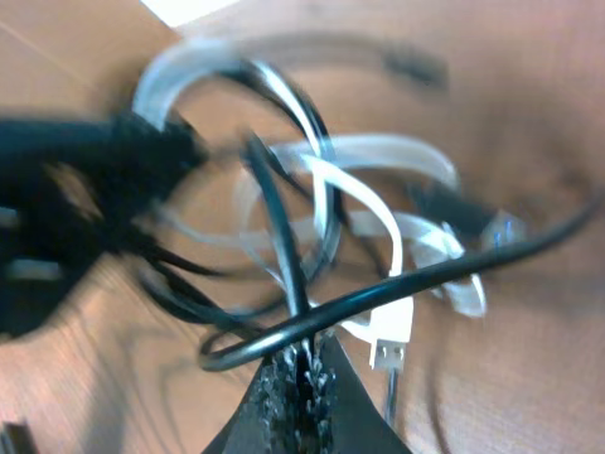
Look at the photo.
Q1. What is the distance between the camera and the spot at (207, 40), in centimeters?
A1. 71.4 cm

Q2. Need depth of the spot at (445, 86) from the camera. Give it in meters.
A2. 0.334 m

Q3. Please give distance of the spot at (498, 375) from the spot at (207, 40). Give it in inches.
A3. 27.4 in

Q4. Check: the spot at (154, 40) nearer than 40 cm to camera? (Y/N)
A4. N

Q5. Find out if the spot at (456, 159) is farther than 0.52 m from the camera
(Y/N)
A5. N

